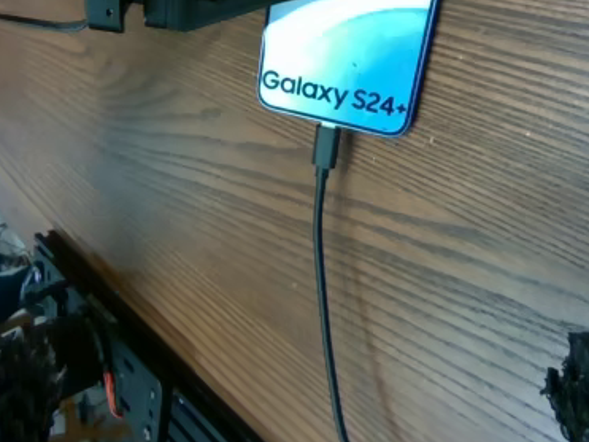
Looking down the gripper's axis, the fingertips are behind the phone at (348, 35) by 17 cm.
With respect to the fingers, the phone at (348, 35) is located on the right.
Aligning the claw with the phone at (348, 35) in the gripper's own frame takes 1 cm to the right and 3 cm up.
